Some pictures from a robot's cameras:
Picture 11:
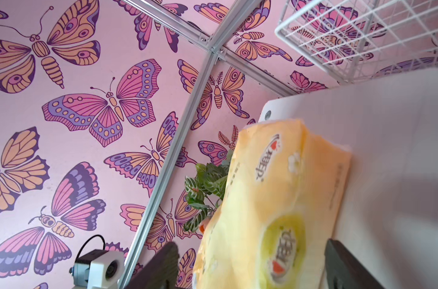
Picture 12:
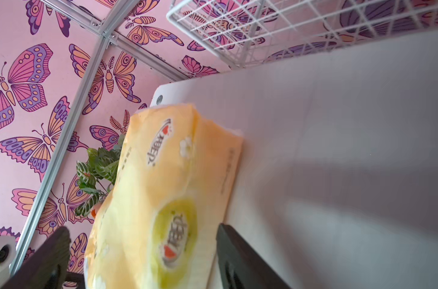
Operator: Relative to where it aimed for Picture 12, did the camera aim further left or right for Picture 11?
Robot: Left
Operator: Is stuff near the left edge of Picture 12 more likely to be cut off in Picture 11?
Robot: No
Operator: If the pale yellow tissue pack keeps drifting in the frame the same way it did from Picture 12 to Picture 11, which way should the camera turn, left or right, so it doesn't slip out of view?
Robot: Right
